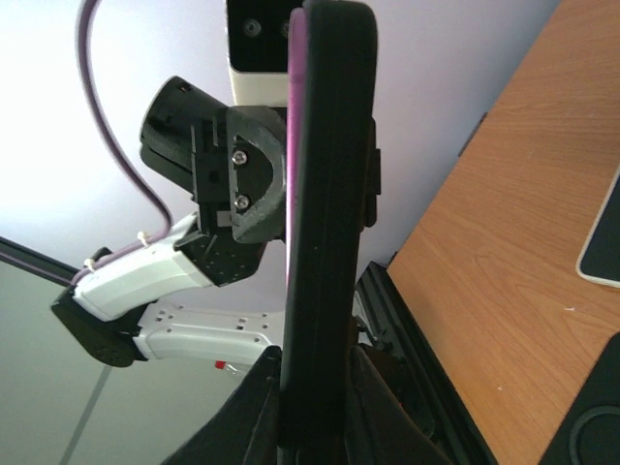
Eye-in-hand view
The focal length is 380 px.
> How far are the surface at 190,256 and the surface at 259,130 from each other in centimetres?
20.5 cm.
> Distance of the surface at 265,300 from camera < 60 cm? True or false?
False.
> How far back from the surface at 334,255 is the surface at 407,267 along the optical axis in centimetres?
53.8 cm.
> How far off is the surface at 190,256 from whoever took this picture in centimetres?
33.5 cm.
